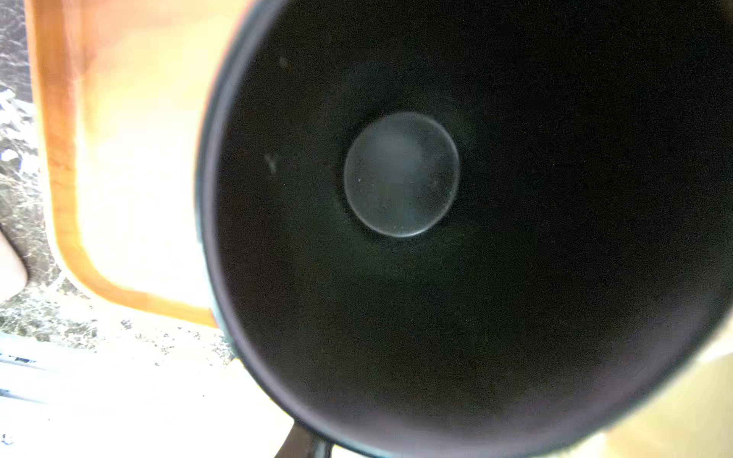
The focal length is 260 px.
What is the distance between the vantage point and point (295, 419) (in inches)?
1.88

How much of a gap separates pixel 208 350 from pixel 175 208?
91 millimetres

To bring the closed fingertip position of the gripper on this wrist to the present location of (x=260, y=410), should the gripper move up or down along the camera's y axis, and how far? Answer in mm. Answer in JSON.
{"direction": "down", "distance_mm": 72}

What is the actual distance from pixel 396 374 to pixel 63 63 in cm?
18.8

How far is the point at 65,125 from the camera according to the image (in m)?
0.125

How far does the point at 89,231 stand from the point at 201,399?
0.411ft

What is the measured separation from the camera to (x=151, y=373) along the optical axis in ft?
0.580

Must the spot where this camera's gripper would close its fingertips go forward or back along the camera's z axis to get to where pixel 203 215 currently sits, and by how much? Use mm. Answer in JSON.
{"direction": "back", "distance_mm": 53}

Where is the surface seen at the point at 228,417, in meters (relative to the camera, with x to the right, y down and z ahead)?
(-0.100, 0.129, 0.188)

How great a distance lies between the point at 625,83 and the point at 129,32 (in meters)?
0.183

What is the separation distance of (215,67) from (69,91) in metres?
0.071

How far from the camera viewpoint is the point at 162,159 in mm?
133

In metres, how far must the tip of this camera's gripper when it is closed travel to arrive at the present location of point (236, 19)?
0.152

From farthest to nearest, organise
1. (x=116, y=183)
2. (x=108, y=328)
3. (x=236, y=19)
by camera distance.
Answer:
(x=108, y=328)
(x=116, y=183)
(x=236, y=19)

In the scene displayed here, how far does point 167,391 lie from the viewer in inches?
7.13

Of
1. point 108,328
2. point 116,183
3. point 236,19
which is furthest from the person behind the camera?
point 108,328

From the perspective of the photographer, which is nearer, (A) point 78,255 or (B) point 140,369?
(A) point 78,255

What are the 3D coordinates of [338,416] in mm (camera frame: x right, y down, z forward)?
(-5, 35, 51)

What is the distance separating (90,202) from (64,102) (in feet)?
0.152

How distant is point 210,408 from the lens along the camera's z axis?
0.186 meters

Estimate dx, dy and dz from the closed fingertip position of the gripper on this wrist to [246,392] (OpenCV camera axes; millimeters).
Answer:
(-82, 57, 86)

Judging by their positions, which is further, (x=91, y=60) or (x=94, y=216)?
(x=94, y=216)

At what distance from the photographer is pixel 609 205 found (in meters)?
0.064

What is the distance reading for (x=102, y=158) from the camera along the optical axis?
0.133m

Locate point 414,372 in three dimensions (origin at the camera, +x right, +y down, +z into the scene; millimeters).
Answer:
(13, 34, 65)

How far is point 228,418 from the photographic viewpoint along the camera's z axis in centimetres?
18.8

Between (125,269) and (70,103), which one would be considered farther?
(125,269)
